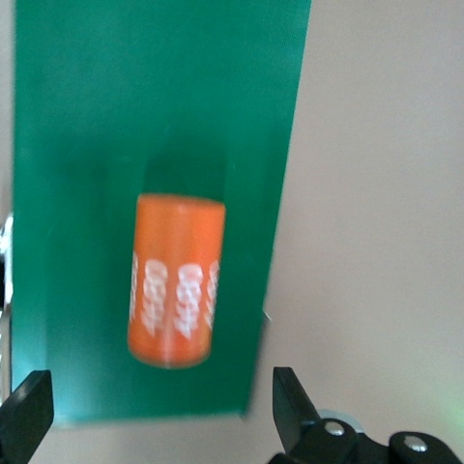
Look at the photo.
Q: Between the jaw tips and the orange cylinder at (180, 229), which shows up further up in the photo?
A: The orange cylinder at (180, 229).
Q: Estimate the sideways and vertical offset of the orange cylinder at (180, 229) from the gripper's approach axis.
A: Right by 6 mm and up by 64 mm.
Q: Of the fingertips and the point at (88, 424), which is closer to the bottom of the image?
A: The point at (88, 424).
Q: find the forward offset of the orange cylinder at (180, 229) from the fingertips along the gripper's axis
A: 15 mm.
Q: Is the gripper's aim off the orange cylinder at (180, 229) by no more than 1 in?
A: Nope.
